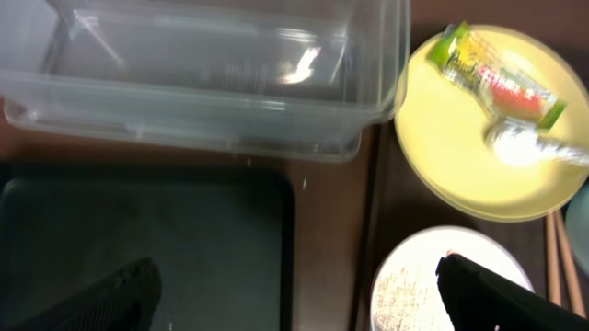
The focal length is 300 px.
Question: What's the horizontal offset of the yellow plate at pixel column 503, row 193 from the tool tip in this view? Answer in millimeters. Use signs: + is right.
Answer: +192

Question: Along the line the hand is pointing, how far ahead of the fingertips does the yellow plate lie? Answer in millimeters.
Answer: 164

